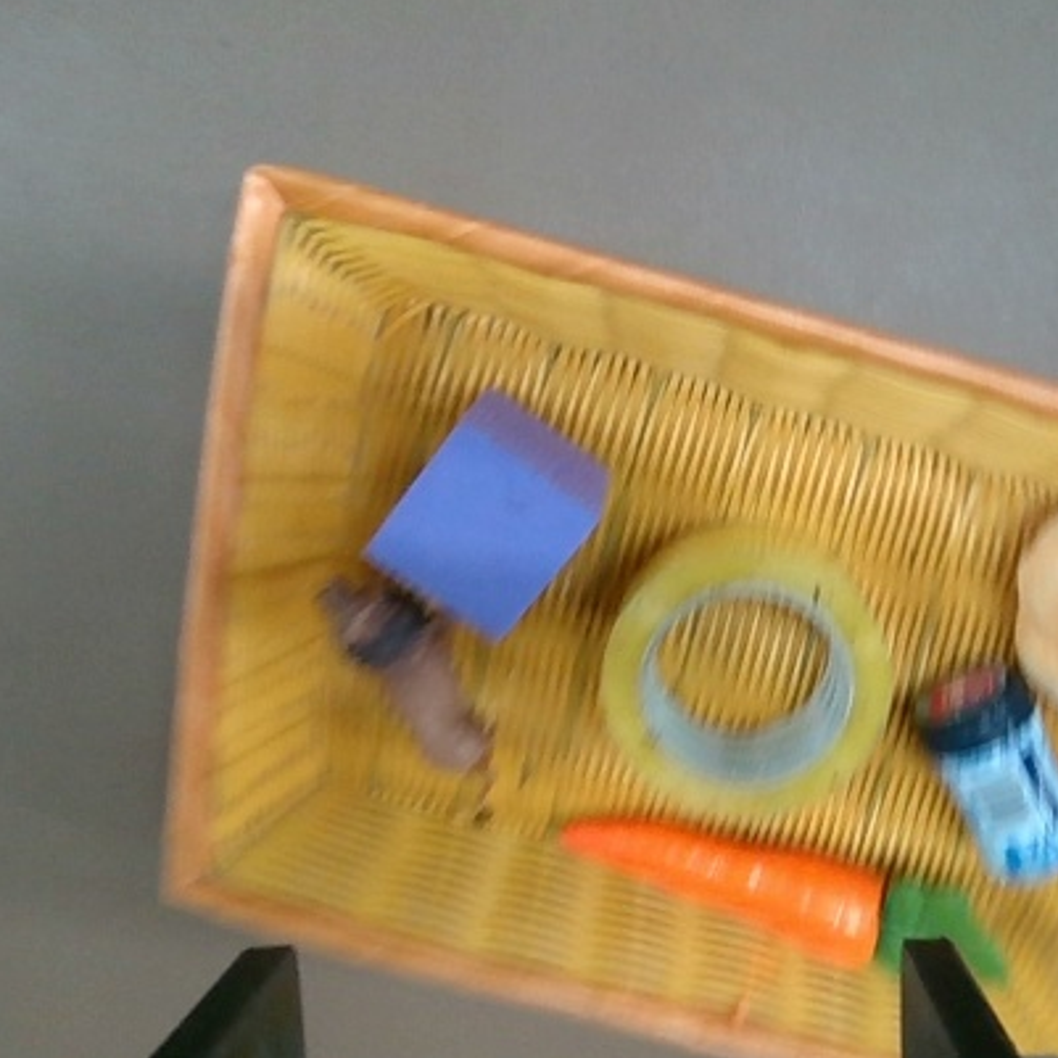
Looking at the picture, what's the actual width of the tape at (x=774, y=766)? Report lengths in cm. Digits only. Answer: 11.0
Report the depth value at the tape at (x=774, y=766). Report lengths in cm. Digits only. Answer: 40.9
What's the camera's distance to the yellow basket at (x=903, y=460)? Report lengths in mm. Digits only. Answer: 407
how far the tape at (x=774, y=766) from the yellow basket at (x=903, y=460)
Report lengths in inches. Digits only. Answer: 5.2
